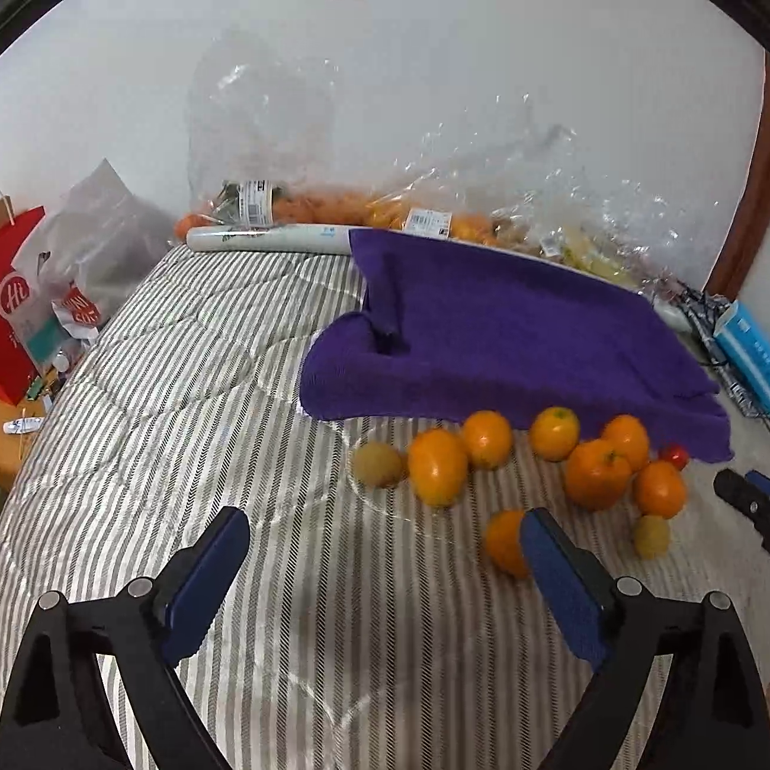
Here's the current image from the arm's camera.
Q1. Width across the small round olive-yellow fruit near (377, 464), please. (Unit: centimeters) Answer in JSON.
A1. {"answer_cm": 2.9}

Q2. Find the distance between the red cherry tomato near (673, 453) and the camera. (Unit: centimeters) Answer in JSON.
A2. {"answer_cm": 21.7}

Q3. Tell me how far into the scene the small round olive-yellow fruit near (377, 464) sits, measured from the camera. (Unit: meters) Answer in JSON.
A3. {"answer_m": 0.190}

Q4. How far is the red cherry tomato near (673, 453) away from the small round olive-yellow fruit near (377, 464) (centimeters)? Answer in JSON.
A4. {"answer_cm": 22.9}

